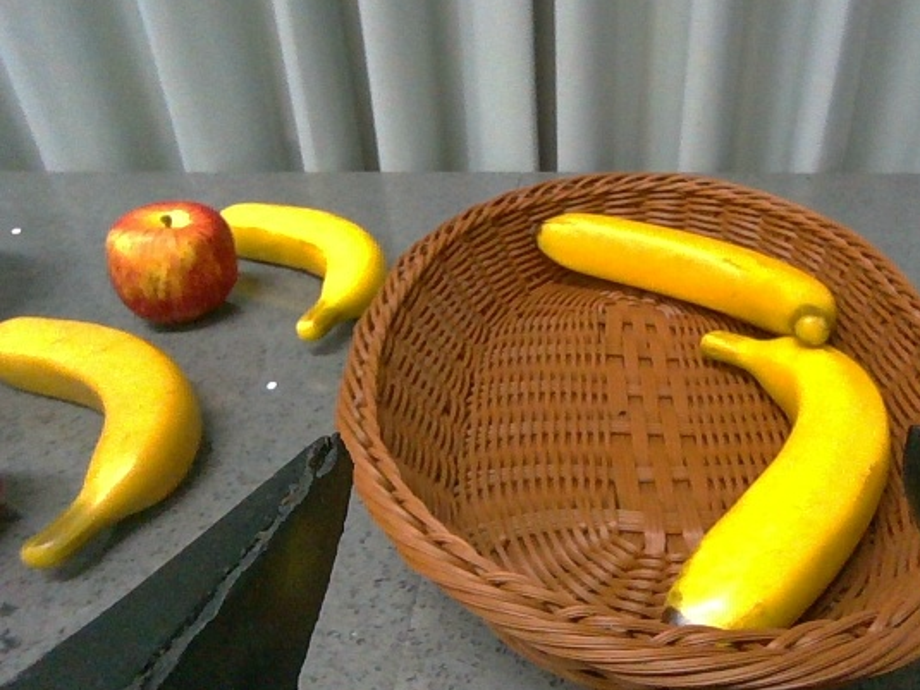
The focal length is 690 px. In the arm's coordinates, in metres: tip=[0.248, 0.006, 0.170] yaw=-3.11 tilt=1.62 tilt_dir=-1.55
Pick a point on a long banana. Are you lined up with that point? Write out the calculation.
Long banana: at (112, 413)
Spot straight below the gripper: below the image
Error right in the image ≈ -0.208 m
Error up in the image ≈ 0.167 m
Image right, in the arm's axes = (cos(yaw), sin(yaw)) = (cos(-3.11), sin(-3.11)) = (-1.000, -0.032)
Image up, in the arm's axes = (-sin(yaw), cos(yaw)) = (0.032, -1.000)
Move = error right × image right + error up × image up = -0.208 × (-1.000, -0.032) + 0.167 × (0.032, -1.000) = (0.213, -0.160) m
New position = tip + move = (0.248, 0.006) + (0.213, -0.160) = (0.461, -0.154) m
Distance to move = √(0.213² + (-0.160)²) = 0.266 m
Lined up (within 0.02 m)? 0.266 ≥ 0.02, so no
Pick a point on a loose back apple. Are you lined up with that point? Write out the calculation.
Loose back apple: at (171, 260)
Spot straight below the gripper: below the image
Error right in the image ≈ -0.232 m
Error up in the image ≈ 0.283 m
Image right, in the arm's axes = (cos(yaw), sin(yaw)) = (cos(-3.11), sin(-3.11)) = (-1.000, -0.032)
Image up, in the arm's axes = (-sin(yaw), cos(yaw)) = (0.032, -1.000)
Move = error right × image right + error up × image up = -0.232 × (-1.000, -0.032) + 0.283 × (0.032, -1.000) = (0.241, -0.276) m
New position = tip + move = (0.248, 0.006) + (0.241, -0.276) = (0.489, -0.270) m
Distance to move = √(0.241² + (-0.276)²) = 0.366 m
Lined up (within 0.02 m)? 0.366 ≥ 0.02, so no
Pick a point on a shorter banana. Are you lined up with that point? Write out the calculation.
Shorter banana: at (313, 255)
Spot straight below the gripper: below the image
Error right in the image ≈ -0.168 m
Error up in the image ≈ 0.336 m
Image right, in the arm's axes = (cos(yaw), sin(yaw)) = (cos(-3.11), sin(-3.11)) = (-1.000, -0.032)
Image up, in the arm's axes = (-sin(yaw), cos(yaw)) = (0.032, -1.000)
Move = error right × image right + error up × image up = -0.168 × (-1.000, -0.032) + 0.336 × (0.032, -1.000) = (0.179, -0.331) m
New position = tip + move = (0.248, 0.006) + (0.179, -0.331) = (0.427, -0.325) m
Distance to move = √(0.179² + (-0.331)²) = 0.376 m
Lined up (within 0.02 m)? 0.376 ≥ 0.02, so no
